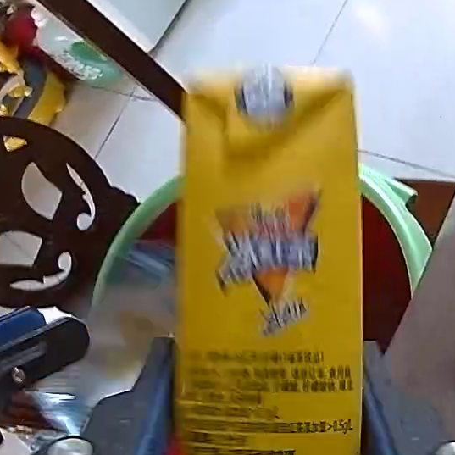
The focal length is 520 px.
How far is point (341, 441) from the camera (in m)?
0.093
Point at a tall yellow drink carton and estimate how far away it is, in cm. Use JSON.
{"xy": [267, 241], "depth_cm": 10.2}
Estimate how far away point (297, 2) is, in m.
1.357
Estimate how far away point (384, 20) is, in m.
1.193
